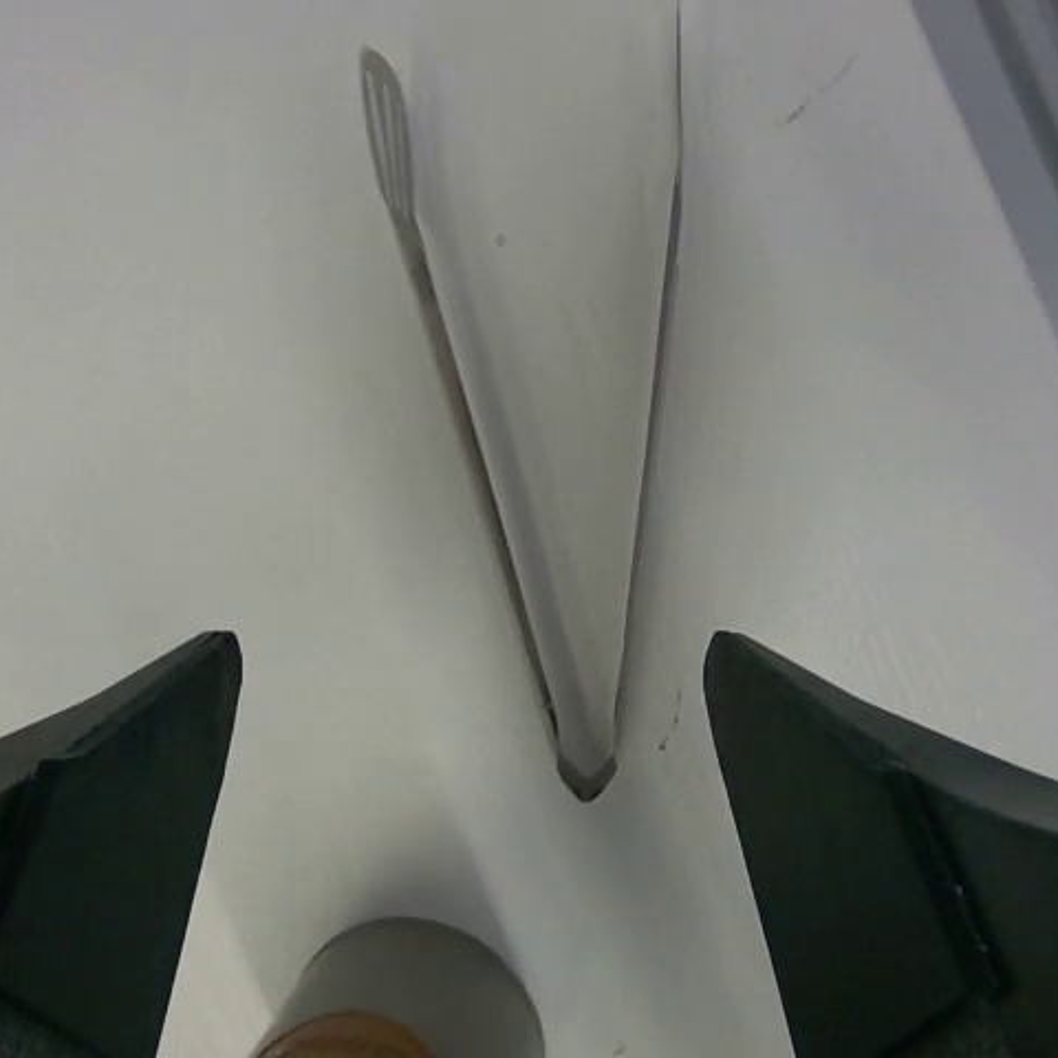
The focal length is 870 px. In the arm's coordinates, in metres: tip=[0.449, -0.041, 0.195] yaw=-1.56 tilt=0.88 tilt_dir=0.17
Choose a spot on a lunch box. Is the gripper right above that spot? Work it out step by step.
Lunch box: at (406, 977)
Spot straight below the gripper: (568, 587)
Gap right in the image ~ -0.053 m
Gap up in the image ~ -0.134 m
Image right, in the arm's axes = (cos(yaw), sin(yaw)) = (cos(-1.56), sin(-1.56)) = (0.011, -1.000)
Image up, in the arm's axes = (-sin(yaw), cos(yaw)) = (1.000, 0.011)
Move = gap right * image right + gap up * image up = -0.053 * (0.011, -1.000) + (-0.134) * (1.000, 0.011) = (-0.135, 0.052) m
Target = tip + move = (0.449, -0.041) + (-0.135, 0.052) = (0.314, 0.011) m
Distance to move = sqrt((-0.135)**2 + 0.052**2) = 0.145 m
Lined up (within 0.02 m)? 0.145 >= 0.02, so no
